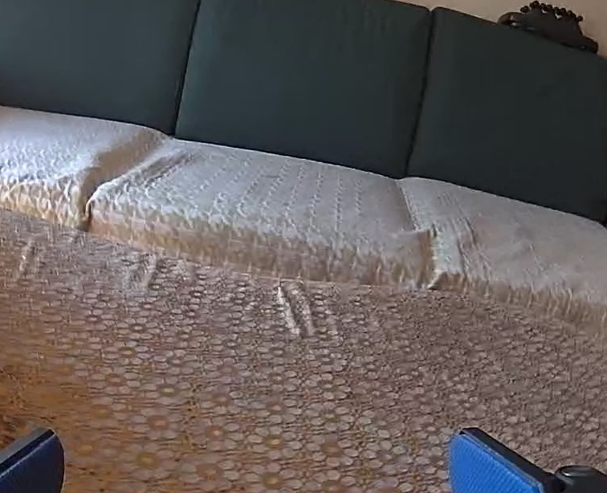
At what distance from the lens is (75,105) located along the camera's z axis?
1.49 meters

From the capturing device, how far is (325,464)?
44.6 centimetres

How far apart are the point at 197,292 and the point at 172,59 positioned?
39.71 inches

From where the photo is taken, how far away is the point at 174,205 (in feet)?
3.31

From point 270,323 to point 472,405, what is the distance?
226mm

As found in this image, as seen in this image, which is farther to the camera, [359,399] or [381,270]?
[381,270]

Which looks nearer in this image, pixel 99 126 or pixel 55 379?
pixel 55 379

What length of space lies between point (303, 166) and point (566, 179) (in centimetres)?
72.8

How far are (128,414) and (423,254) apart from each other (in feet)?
2.29

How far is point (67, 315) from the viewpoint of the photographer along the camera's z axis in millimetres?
560

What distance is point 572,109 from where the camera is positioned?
1.50 meters

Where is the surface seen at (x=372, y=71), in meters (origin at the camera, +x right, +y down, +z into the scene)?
(0.178, -0.449, 1.482)

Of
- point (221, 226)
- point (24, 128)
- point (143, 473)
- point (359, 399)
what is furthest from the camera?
point (24, 128)

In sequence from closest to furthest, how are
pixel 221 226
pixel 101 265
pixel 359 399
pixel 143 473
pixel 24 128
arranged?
pixel 143 473 → pixel 359 399 → pixel 101 265 → pixel 221 226 → pixel 24 128

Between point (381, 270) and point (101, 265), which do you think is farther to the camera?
point (381, 270)

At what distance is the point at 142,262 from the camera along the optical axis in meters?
0.70

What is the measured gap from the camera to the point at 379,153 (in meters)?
1.51

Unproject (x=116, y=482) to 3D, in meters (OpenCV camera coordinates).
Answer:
(-0.130, 0.165, 0.382)

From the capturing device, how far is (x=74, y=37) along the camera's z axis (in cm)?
146.5

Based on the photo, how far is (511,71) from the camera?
1485 mm

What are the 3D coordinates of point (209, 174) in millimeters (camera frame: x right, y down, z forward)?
(-190, -148, 1211)

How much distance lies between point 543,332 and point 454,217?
51.9 cm

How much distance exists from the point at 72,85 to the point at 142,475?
1.34 meters
